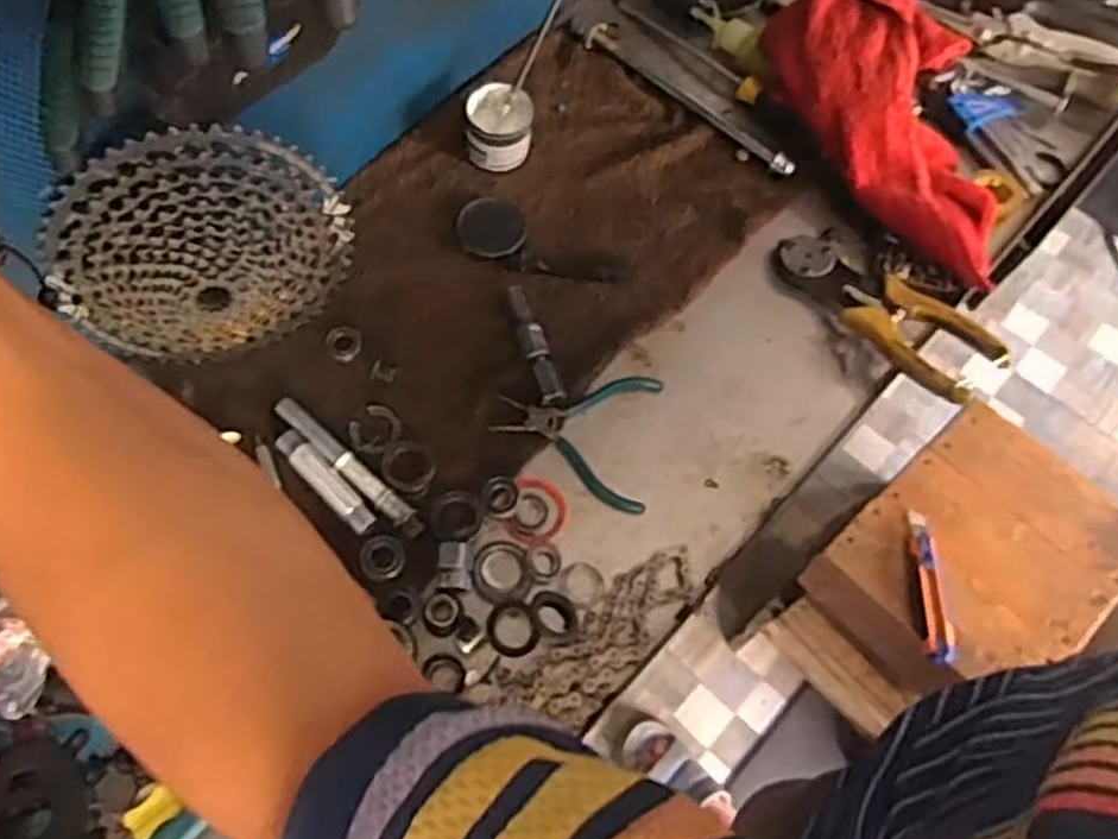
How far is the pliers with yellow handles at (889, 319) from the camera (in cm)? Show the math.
Edge pixels: (778, 241), (1002, 371)
True size ≈ 19.1 cm
Size in pixels = √((1002 - 778)² + (371 - 241)²) = 259 px
Focal length ≈ 880 px
Distance = focal length × true size / size in pixels = 880 × 19.1 / 259 = 64.9 cm
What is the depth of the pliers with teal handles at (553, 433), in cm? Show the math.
Edge pixels: (501, 401), (644, 510)
True size ≈ 12.8 cm
Size in pixels = √((644 - 501)² + (510 - 401)²) = 180 px
Distance = focal length × true size / size in pixels = 880 × 12.8 / 180 = 62.6 cm
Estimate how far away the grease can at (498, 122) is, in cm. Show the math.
Edge pixels: (498, 81), (498, 174)
True size ≈ 7.6 cm
Size in pixels = 174 - 81 = 93 px
Distance = focal length × true size / size in pixels = 880 × 7.6 / 93 = 71.9 cm
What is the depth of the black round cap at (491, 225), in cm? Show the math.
Edge pixels: (453, 229), (528, 229)
True size ≈ 5.9 cm
Size in pixels = 528 - 453 = 75 px
Distance = focal length × true size / size in pixels = 880 × 5.9 / 75 = 69.2 cm
